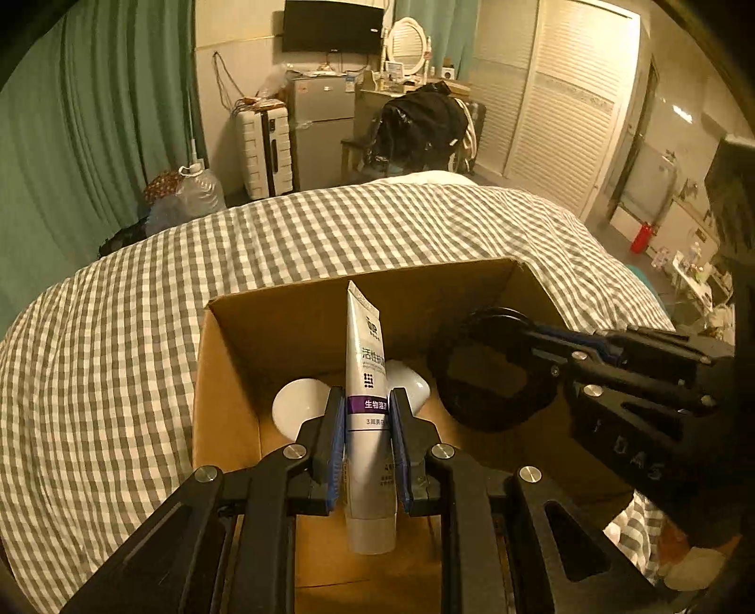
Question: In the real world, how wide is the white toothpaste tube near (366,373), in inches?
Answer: 0.7in

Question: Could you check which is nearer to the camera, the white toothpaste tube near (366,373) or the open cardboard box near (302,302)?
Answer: the white toothpaste tube

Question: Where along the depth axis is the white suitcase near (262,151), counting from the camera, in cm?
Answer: 137.0cm

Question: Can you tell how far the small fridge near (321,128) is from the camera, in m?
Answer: 1.470m

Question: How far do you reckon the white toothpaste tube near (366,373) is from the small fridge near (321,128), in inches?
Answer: 72.4in

